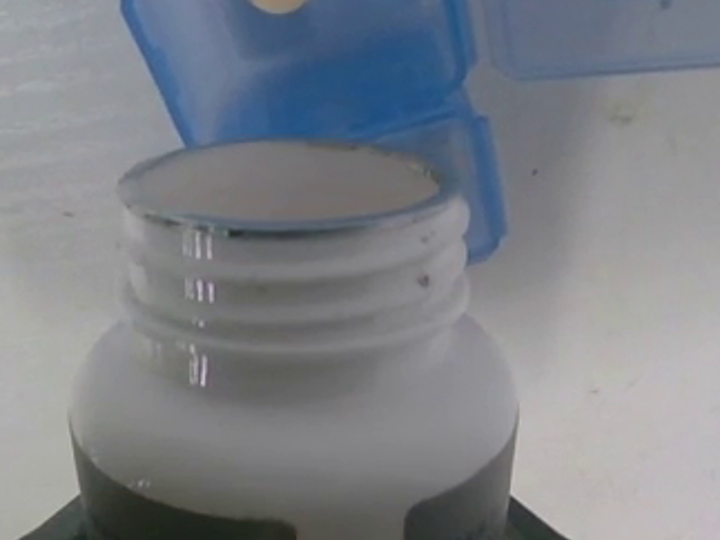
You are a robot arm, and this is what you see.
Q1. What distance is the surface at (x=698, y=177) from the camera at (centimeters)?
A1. 15.4 cm

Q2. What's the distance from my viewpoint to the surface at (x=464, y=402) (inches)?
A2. 3.6 in

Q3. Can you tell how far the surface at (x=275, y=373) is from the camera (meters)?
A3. 0.084 m

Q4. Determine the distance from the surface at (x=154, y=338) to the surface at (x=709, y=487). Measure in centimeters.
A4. 17.5 cm

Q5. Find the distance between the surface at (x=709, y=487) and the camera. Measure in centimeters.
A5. 21.8 cm

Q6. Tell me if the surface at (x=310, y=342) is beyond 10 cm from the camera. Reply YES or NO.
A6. NO

